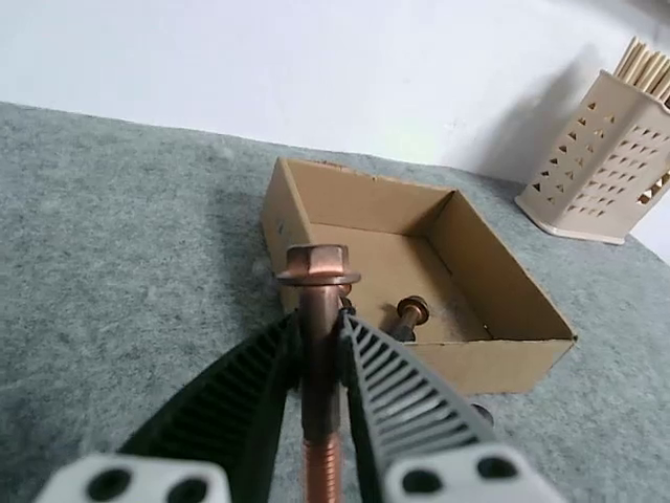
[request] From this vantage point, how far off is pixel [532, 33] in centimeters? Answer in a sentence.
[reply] Along the camera's viewing axis, pixel [532, 33] is 46.4 cm out.
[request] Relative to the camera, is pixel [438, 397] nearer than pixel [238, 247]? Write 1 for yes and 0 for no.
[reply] 1
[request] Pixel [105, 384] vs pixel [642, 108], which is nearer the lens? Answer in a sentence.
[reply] Between pixel [105, 384] and pixel [642, 108], the lens is nearest to pixel [105, 384].
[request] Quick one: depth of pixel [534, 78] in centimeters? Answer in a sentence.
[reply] Judging by eye, pixel [534, 78] is 50.0 cm from the camera.
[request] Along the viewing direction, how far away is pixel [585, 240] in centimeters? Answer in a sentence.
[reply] The camera is separated from pixel [585, 240] by 53.0 cm.
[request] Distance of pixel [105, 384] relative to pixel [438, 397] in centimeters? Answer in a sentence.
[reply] Pixel [105, 384] lies at a distance from pixel [438, 397] of about 16.5 cm.
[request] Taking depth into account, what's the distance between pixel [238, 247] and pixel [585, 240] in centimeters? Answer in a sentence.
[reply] The real-world distance between pixel [238, 247] and pixel [585, 240] is approximately 41.0 cm.
